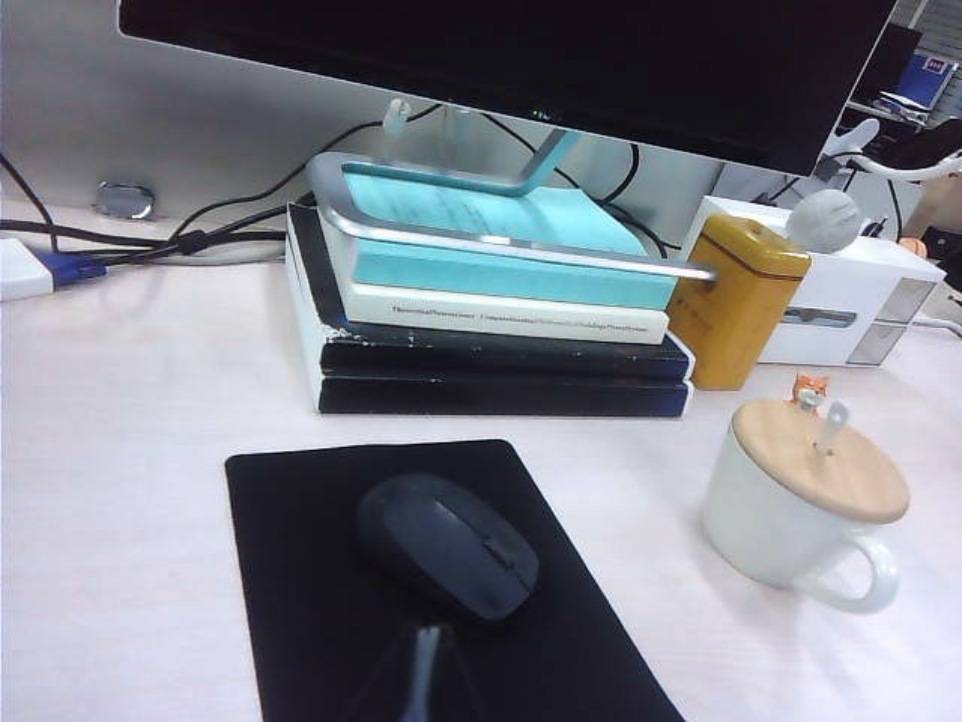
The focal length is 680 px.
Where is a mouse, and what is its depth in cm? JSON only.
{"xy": [447, 542], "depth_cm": 32.8}
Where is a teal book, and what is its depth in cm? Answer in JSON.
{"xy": [490, 277], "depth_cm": 47.7}
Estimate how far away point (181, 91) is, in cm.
56.1
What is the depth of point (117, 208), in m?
0.58
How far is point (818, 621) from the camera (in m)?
0.40
